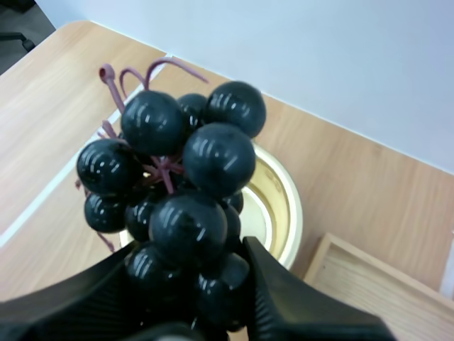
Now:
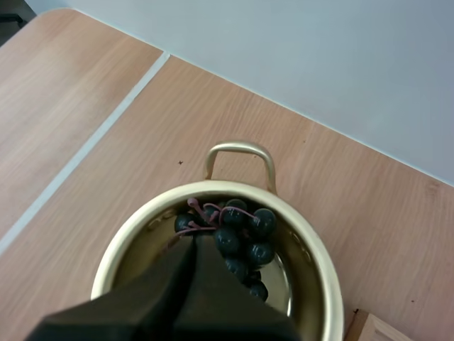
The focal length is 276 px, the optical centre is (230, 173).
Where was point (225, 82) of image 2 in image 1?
[217, 76]
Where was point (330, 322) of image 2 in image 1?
[293, 222]
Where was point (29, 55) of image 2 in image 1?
[54, 57]
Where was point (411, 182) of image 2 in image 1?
[361, 146]
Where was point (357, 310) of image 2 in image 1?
[321, 237]
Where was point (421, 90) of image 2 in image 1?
[355, 69]
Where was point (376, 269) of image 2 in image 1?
[334, 208]
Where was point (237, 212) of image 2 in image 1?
moved
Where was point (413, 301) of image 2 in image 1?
[362, 229]
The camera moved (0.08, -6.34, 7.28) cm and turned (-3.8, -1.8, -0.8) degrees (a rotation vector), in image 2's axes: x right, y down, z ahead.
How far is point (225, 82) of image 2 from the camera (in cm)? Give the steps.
Same point in image 1: (217, 76)
Lens distortion: small
Corrected for the turn = (217, 76) rotated by (3.8, 1.8, 0.8) degrees = (227, 55)
Shift in y = 55 − 82 = -27 px
Pixels from centre = 55 − 173 = -118 px
Depth = (focal length × move down − pixels from centre × move ahead) / shift = (276 × (-6.34) − (-118) × 7.28) / (-27) = (-1749.84 − (-859.04)) / (-27) = -890.8 / (-27) = 33.0 cm
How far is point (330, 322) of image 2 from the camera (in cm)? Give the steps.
Same point in image 1: (293, 222)
Lens distortion: small
Corrected for the turn = (293, 222) rotated by (3.8, 1.8, 0.8) degrees = (301, 205)
Shift in y = 205 − 322 = -117 px
Pixels from centre = 205 − 173 = 32 px
Depth = (focal length × move down − pixels from centre × move ahead) / shift = (276 × (-6.34) − 32 × 7.28) / (-117) = (-1749.84 − 232.96) / (-117) = -1982.8 / (-117) = 16.9 cm
